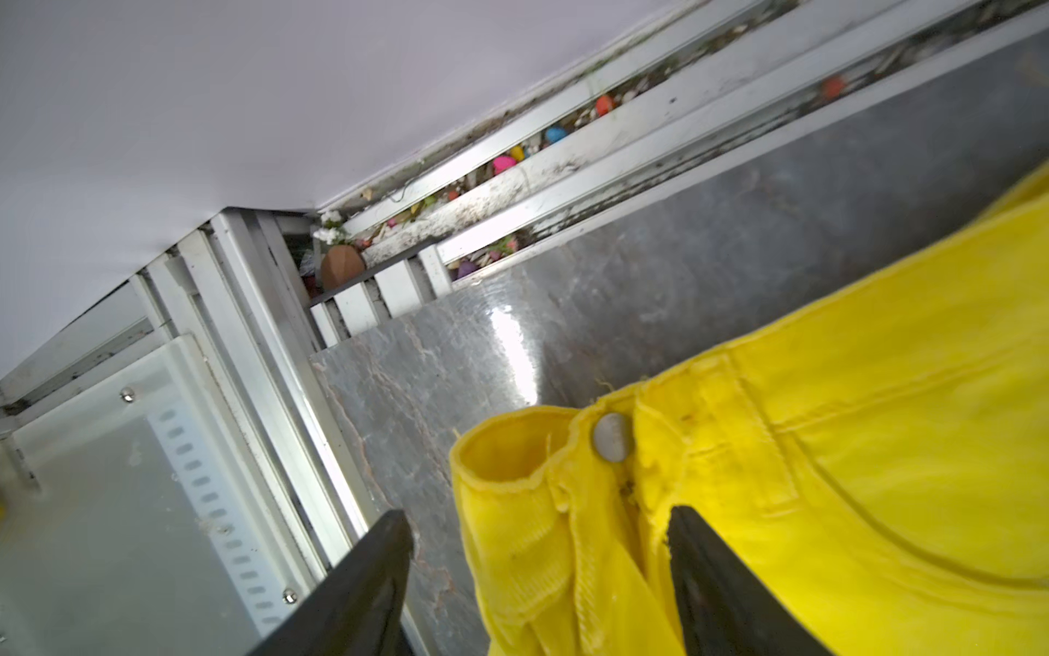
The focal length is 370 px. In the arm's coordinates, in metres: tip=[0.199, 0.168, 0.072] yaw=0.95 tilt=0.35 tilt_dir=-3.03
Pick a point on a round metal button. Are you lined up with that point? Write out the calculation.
Round metal button: at (612, 436)
Where the gripper would land: (564, 415)
Offset right in the picture ≈ 0.020 m
Offset up in the picture ≈ 0.005 m (measured parallel to the ground, though from here the point appears below the landing spot)
Picture right, in the arm's axes = (cos(yaw), sin(yaw)) = (cos(0.95), sin(0.95)) = (0.582, 0.813)
Picture up, in the arm's axes = (-sin(yaw), cos(yaw)) = (-0.813, 0.582)
Move = offset right × picture right + offset up × picture up = 0.020 × (0.582, 0.813) + 0.005 × (-0.813, 0.582) = (0.008, 0.019) m
Target = tip + move = (0.199, 0.168) + (0.008, 0.019) = (0.207, 0.187) m
Distance to move = √(0.008² + 0.019²) = 0.021 m
Lined up (within 0.02 m)? 0.021 ≥ 0.02, so no
